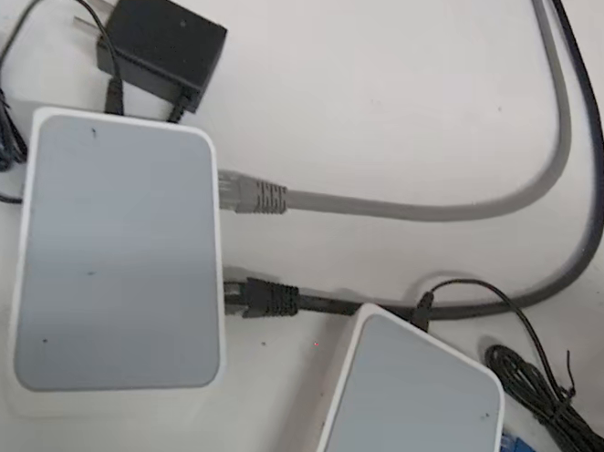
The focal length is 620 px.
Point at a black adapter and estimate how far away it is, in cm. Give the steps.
Location: (164, 39)
Edge pixels: (105, 27), (209, 79)
Size in the image = √((209 − 105)² + (79 − 27)²) = 116 px
True size ≈ 4.8 cm
Depth = focal length × true size / size in the image = 620 × 4.8 / 116 = 25.7 cm
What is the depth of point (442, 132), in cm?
35.4
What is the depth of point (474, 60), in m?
0.404
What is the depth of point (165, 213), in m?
0.231
